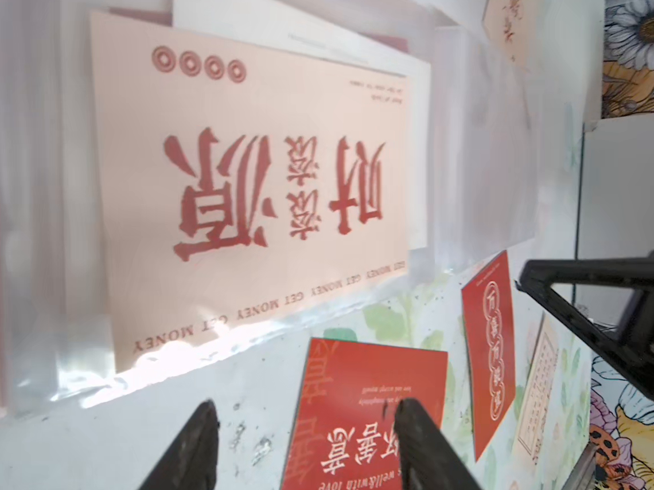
Tell me which of pixel (607, 415) and pixel (41, 404) sits nearer to the lens.
pixel (41, 404)
Tell me which of pixel (130, 300) and pixel (201, 439) sits nearer to the lens.
pixel (201, 439)
Tell me which of pixel (252, 117) and pixel (282, 365) sits nearer to the lens.
pixel (252, 117)
Estimate the camera's range to pixel (390, 155). [metres] Number only.
0.183
